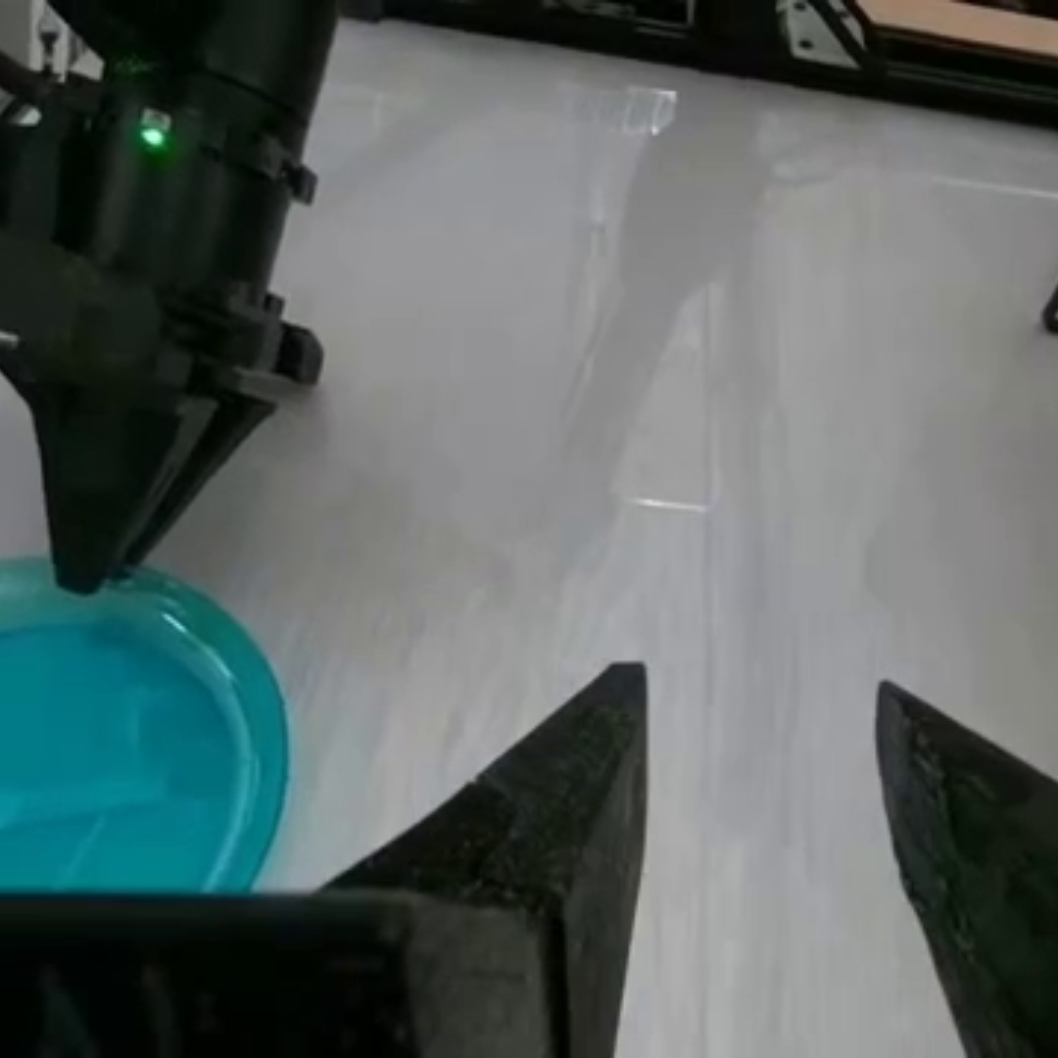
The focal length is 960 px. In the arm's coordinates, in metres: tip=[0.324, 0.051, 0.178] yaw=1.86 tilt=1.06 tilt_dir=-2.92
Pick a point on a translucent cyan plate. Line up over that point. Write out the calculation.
Translucent cyan plate: at (1, 733)
Where the gripper would land: (627, 1047)
Offset right in the image ≈ -0.181 m
Offset up in the image ≈ 0.074 m
Image right, in the arm's axes = (cos(yaw), sin(yaw)) = (cos(1.86), sin(1.86)) = (-0.285, 0.958)
Image up, in the arm's axes = (-sin(yaw), cos(yaw)) = (-0.958, -0.285)
Move = offset right × image right + offset up × image up = -0.181 × (-0.285, 0.958) + 0.074 × (-0.958, -0.285) = (-0.019, -0.194) m
New position = tip + move = (0.324, 0.051) + (-0.019, -0.194) = (0.305, -0.143) m
Distance to move = √((-0.019)² + (-0.194)²) = 0.195 m
Lined up before the move (within 0.02 m)? 0.195 ≥ 0.02, so no
